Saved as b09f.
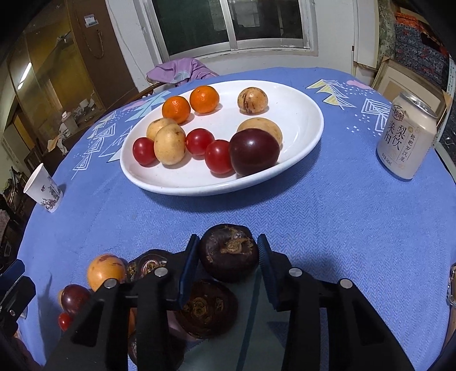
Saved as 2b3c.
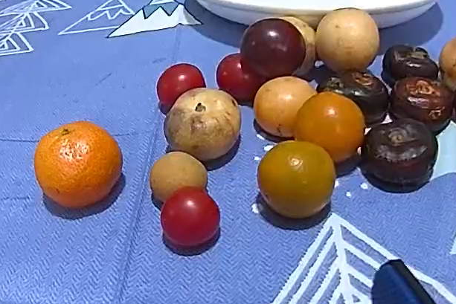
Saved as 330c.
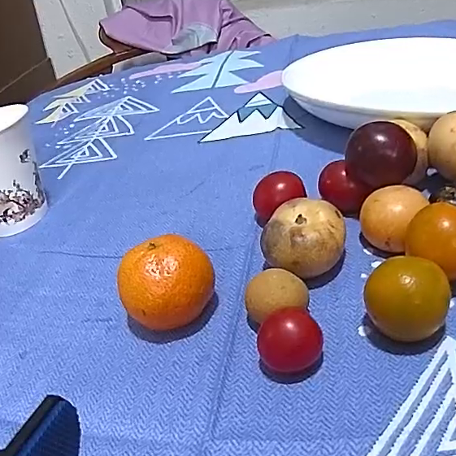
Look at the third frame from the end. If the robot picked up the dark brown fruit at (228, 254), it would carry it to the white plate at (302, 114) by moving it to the right in the frame.
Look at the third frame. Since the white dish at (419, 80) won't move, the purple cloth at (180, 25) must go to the right in the image to meet it.
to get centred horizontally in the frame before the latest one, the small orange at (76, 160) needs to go right.
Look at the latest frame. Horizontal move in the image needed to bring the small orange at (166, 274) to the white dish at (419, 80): right.
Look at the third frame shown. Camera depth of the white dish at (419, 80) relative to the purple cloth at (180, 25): closer.
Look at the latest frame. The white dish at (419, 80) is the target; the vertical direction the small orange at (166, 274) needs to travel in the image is up.
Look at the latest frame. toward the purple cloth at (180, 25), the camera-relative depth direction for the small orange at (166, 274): farther
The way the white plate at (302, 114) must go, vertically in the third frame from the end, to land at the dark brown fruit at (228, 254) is down.
